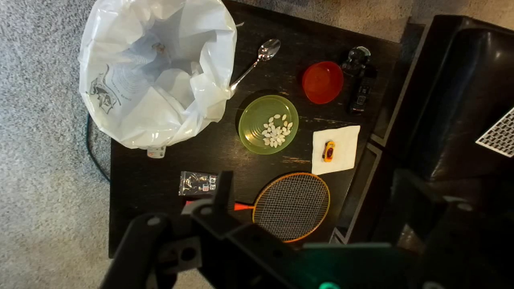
Work out whether the trash can or the red bowl at <323, 82> is the more distant one. Reply in plain English. -> The red bowl lies farther out.
What's nearer the camera in this picture, the racket or the spoon? Reply in plain English. -> That's the spoon.
How wide is the green bowl at <253, 117>, so I know how far to open the claw? Reply in plain English. -> Looks like 19.1 cm.
